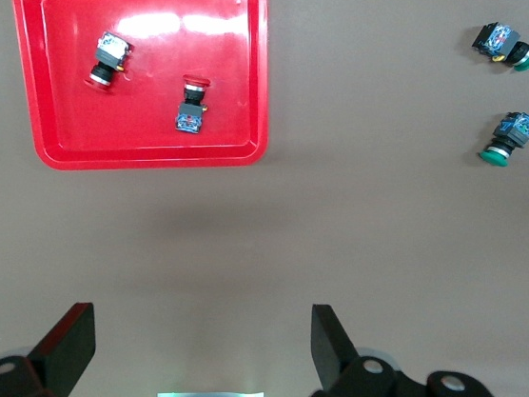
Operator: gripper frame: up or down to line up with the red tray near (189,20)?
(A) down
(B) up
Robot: B
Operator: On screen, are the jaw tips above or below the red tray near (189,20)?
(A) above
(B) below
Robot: B
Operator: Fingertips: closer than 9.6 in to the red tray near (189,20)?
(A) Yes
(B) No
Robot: B
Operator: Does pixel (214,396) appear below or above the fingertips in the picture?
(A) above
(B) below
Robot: B
